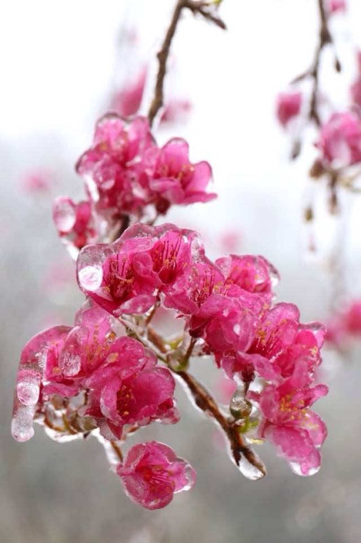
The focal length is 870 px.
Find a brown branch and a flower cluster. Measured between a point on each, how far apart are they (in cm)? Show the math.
Brown branch: at (212, 410), depth ≈ 31.9 cm
Flower cluster: at (131, 354), depth ≈ 29.5 cm
Offset across the image ≈ 3.7 cm
Depth offset = 31.9 - 29.5 = 2.4 cm
Total distance = √(offset across the image² + depth offset²) = √(3.7² + 2.4²) = 4.4 cm
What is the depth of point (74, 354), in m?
0.294
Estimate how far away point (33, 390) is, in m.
0.300
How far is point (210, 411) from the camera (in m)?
0.319
